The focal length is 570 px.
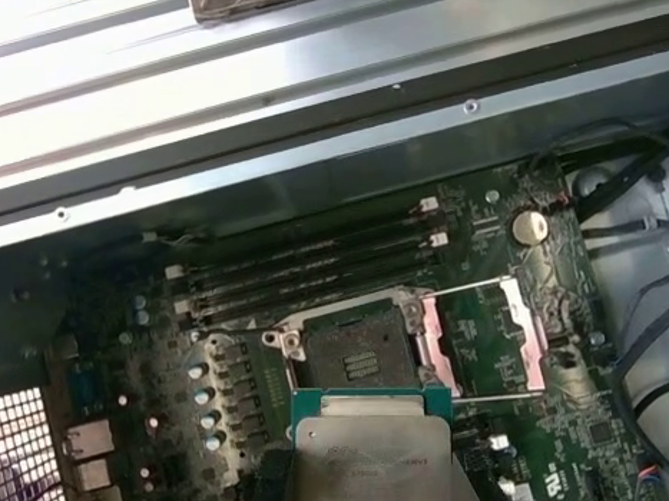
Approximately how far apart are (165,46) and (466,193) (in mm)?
214

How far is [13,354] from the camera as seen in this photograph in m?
0.255

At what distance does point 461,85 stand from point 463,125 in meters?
0.013

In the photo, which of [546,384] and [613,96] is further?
[546,384]

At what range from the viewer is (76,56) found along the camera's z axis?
369 mm

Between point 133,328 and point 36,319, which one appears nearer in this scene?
point 36,319

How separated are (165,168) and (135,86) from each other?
0.211m

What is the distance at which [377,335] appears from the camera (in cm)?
32.3

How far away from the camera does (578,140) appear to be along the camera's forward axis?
325mm

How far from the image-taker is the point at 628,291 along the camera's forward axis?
0.338 metres

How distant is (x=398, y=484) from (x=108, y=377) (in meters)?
0.228

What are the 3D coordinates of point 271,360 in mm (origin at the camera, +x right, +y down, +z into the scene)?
(-36, 63, 326)

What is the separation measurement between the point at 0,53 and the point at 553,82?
0.351m

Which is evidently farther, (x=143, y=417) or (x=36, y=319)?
(x=143, y=417)

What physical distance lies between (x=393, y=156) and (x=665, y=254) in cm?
20.0

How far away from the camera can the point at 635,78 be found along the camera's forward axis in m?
0.184

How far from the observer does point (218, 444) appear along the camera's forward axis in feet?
1.033

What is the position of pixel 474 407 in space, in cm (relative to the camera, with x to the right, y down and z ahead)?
(8.0, 8.9, 32.1)

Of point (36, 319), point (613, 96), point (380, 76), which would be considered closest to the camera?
point (613, 96)

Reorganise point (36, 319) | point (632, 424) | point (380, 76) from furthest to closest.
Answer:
point (380, 76) > point (632, 424) > point (36, 319)

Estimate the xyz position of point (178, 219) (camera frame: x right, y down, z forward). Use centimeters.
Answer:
(-7.7, -1.5, 28.1)

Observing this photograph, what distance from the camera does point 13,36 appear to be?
1.215 feet

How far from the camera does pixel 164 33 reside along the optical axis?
1.212ft
